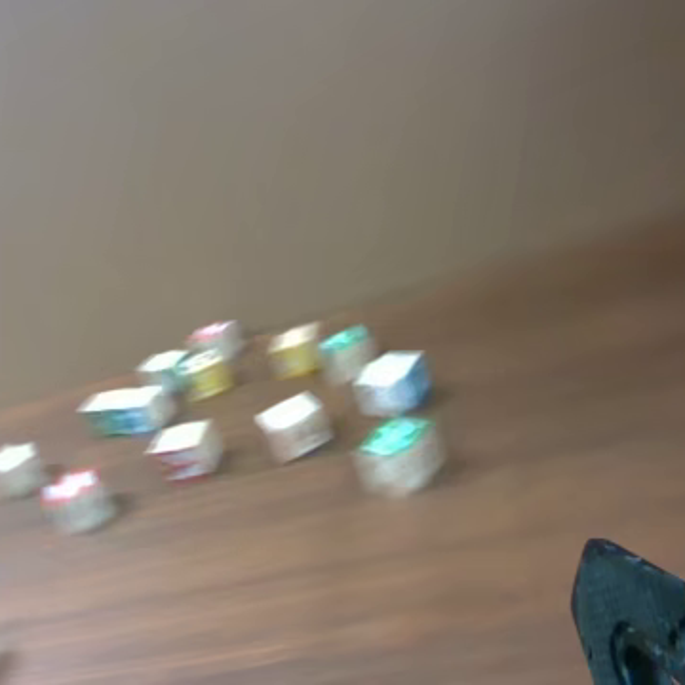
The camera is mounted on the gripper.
Q: Is the baseball cube @ (293, 425) within a radius of 20 cm around the gripper fingertips? (yes/no)
A: No
Q: How far forward until the jaws are level with the whitish cube @ (400, 455)?
A: Roughly 22.7 cm.
Q: sideways move needed to align with the whitish cube @ (400, 455)?
A: Best guess: 7.0 cm right.
